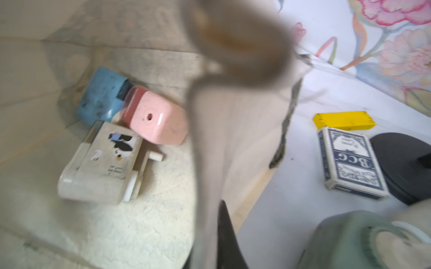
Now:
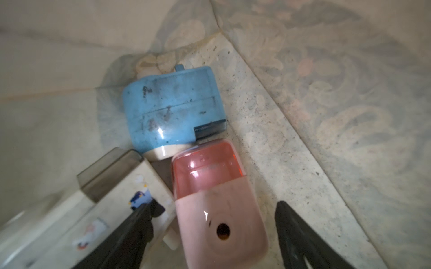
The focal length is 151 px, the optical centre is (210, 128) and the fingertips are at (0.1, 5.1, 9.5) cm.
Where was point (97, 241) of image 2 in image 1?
[101, 156]
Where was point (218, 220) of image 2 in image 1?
[146, 114]
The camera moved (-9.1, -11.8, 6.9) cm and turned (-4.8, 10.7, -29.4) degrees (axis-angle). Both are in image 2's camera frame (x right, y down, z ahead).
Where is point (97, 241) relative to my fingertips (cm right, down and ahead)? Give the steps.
Same point in image 1: (101, 156)
Lens distortion: small
Corrected for the turn = (101, 156) rotated by (4.8, -10.7, 29.4) degrees = (55, 72)
Shift in y = 72 - 241 = -169 px
Pixels from centre = 72 - 128 = -56 px
Depth = (focal length * move down - pixels from centre * move ahead) / shift = (151 * (-11.8) - (-56) * 6.9) / (-169) = (-1781.8 - (-386.4)) / (-169) = -1395.4 / (-169) = 8.3 cm
Right of the camera ~ -6.3 cm
Down from the camera ~ 5.9 cm
Offset = (right, down, depth) - fingertips = (-6.3, 5.9, 8.3) - (0.1, 5.1, 9.5) = (-6.4, 0.8, -1.2) cm
Between the fingers? no
